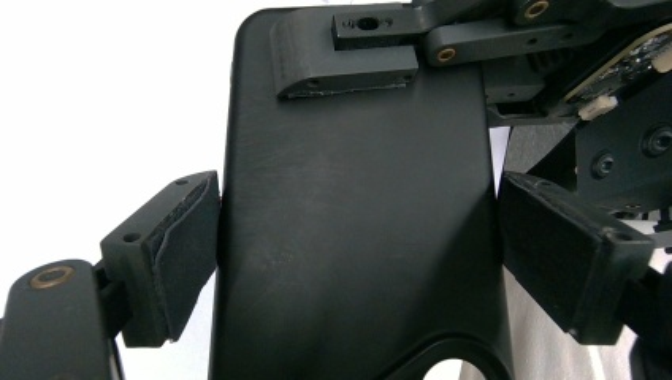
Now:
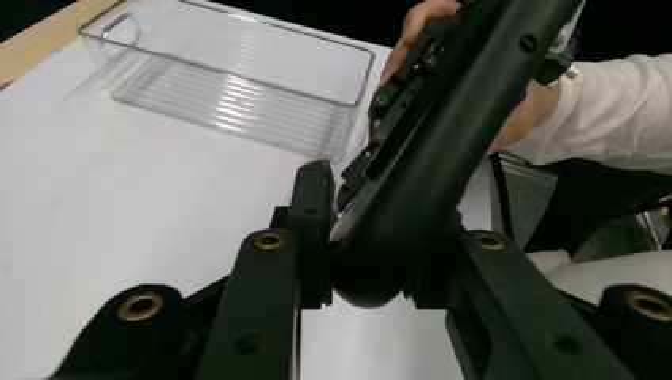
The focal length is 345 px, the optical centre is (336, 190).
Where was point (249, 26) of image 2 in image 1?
out of view
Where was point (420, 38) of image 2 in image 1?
moved
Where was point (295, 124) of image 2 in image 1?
out of view
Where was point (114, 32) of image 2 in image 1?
out of view
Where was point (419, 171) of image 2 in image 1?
moved
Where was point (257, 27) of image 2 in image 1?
out of view
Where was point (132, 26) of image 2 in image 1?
out of view
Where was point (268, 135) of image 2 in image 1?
out of view
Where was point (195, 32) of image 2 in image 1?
out of view
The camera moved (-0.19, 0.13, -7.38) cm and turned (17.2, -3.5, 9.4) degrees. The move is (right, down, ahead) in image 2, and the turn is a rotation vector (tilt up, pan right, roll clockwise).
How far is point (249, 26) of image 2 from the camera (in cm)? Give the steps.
In image 1: out of view, so can't triangulate
Depth ≈ 40.1 cm
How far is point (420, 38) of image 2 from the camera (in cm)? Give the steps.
In image 1: it moved, so can't triangulate
Depth ≈ 19.7 cm
